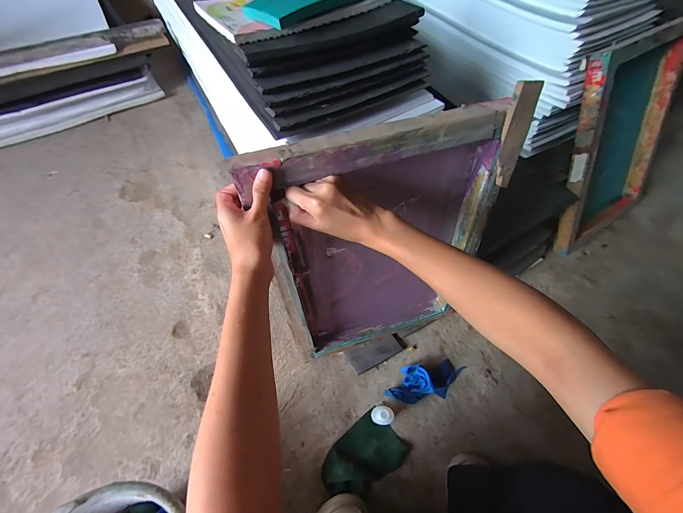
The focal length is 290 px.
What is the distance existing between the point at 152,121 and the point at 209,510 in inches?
49.69

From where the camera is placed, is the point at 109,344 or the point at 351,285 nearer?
the point at 351,285

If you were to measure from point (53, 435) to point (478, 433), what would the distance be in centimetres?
83.1

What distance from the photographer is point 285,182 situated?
1.046 feet

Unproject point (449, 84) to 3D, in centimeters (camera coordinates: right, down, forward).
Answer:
(31.0, -49.2, 83.5)

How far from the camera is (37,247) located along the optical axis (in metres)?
0.775

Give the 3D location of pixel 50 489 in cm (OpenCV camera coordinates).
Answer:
(-52.1, 41.7, 52.3)

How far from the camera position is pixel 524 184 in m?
0.703

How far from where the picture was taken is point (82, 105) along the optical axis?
1.033 meters

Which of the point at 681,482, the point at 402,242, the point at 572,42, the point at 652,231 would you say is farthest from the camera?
the point at 652,231

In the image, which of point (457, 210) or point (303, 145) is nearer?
point (303, 145)

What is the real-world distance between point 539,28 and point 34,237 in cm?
131.6

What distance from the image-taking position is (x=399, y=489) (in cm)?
53.1

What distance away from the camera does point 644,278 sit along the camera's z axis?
2.650 ft

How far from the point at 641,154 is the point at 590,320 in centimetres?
51.5

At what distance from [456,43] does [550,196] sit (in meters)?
0.455

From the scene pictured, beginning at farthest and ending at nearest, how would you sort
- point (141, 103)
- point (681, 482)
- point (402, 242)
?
point (141, 103)
point (402, 242)
point (681, 482)

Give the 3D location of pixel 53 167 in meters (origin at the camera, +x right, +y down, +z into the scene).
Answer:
(-0.922, -0.284, 0.936)

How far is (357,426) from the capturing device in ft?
1.900

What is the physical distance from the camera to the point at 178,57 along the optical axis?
1.194 metres

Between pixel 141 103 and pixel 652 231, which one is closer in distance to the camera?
pixel 652 231

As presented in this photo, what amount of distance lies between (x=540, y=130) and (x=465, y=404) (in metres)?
0.642

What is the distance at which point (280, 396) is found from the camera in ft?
1.959
